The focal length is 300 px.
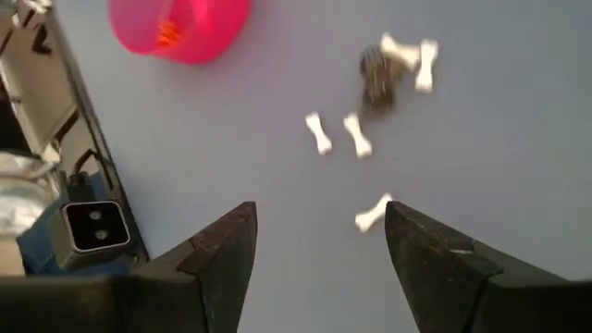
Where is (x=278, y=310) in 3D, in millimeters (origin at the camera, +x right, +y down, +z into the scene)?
(-10, 95, 199)

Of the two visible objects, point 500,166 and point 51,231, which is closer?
point 500,166

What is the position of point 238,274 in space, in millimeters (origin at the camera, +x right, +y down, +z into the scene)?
(-15, 29, 82)

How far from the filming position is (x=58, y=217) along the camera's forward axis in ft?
0.741

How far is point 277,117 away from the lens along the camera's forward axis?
211mm

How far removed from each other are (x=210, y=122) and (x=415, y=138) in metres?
0.153

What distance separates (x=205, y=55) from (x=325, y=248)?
16.9 cm

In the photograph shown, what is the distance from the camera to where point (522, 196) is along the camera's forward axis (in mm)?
146

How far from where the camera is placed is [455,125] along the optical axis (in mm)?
162

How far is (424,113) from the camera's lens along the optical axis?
0.170 metres

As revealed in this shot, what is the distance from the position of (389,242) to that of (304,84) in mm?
133

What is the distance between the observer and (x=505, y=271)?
0.060 metres

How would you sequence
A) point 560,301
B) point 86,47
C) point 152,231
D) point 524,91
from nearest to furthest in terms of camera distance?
point 560,301
point 524,91
point 152,231
point 86,47

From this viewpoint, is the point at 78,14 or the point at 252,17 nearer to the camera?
the point at 252,17

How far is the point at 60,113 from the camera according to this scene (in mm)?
341

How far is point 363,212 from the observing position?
0.180 meters

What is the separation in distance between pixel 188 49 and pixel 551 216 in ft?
0.773

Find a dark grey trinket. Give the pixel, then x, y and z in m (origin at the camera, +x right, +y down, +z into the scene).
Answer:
(378, 75), at (0.048, -0.052, 0.171)
